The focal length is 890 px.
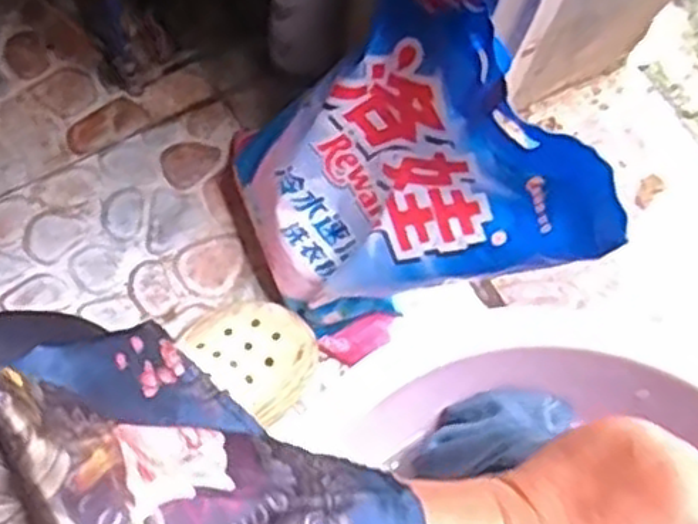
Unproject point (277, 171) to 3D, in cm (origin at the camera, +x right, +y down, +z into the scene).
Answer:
(-6.2, -7.8, 77.1)

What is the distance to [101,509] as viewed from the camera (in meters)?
0.242

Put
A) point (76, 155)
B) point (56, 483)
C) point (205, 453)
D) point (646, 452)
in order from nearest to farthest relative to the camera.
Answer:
point (56, 483)
point (205, 453)
point (646, 452)
point (76, 155)

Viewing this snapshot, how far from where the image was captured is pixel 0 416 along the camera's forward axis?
0.787 feet

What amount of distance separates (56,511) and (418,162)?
1.742 ft

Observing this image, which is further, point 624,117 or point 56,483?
point 624,117

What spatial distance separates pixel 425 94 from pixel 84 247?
0.353 m

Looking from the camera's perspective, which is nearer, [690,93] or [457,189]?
[457,189]

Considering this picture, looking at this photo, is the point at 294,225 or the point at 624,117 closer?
the point at 294,225

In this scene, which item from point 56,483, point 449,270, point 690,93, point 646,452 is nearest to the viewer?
point 56,483

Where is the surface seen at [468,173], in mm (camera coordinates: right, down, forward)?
(91, -68, 703)

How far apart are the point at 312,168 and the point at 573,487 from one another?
1.589ft

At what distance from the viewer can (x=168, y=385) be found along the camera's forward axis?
1.213ft

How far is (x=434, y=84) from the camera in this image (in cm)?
72.2

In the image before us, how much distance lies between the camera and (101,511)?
242 millimetres

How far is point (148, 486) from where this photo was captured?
25.9cm

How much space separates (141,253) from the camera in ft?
2.771

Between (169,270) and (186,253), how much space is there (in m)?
0.024

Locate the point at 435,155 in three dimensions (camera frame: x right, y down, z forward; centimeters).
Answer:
(6.8, -8.5, 72.5)

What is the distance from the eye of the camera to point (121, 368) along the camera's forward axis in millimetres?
351

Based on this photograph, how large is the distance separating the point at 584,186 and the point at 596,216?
21 mm

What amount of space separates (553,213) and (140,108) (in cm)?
46.0

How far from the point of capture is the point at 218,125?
2.955 feet
